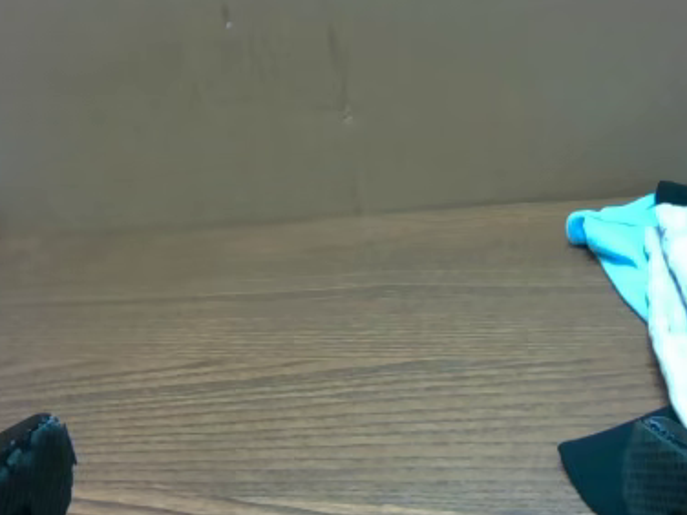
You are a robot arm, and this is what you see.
i need the depth for the surface at (342, 294)
510 millimeters
So how far away from us is the surface at (444, 346) in this picture?
422 millimeters
If I'm looking through this camera, how far away is the surface at (578, 218)?
508 millimeters
